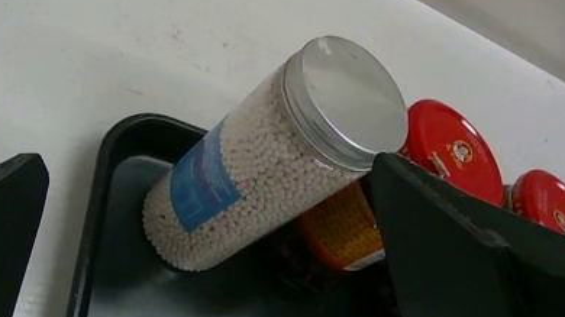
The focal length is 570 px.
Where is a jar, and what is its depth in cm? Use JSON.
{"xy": [310, 130], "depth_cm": 21.8}
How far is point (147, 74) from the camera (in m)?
0.379
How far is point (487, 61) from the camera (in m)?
0.686
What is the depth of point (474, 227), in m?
0.091
